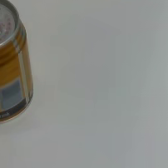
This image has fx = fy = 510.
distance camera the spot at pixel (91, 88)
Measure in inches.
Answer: 17.5
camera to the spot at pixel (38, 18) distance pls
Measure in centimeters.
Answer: 49.5
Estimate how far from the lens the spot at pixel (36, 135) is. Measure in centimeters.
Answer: 41.3
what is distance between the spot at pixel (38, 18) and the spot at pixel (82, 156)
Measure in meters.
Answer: 0.158
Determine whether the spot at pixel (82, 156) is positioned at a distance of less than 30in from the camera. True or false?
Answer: true
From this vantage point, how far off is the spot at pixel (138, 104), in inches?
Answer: 17.1
